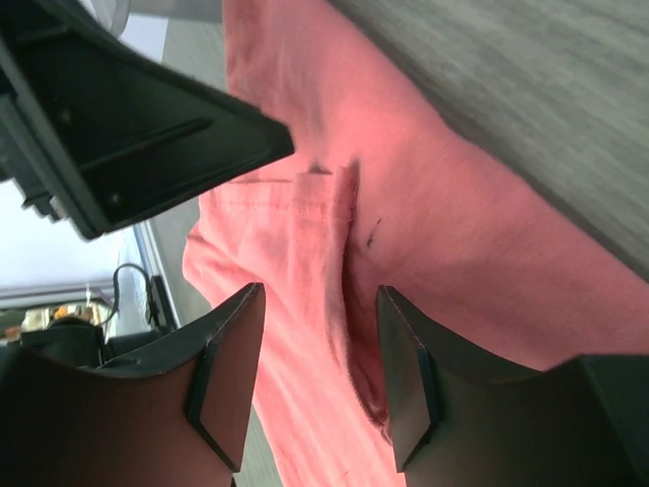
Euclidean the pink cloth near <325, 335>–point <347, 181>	0.064 meters
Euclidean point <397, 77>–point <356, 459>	0.183 meters
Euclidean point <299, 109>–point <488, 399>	0.174 meters
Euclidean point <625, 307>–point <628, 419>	0.091 meters
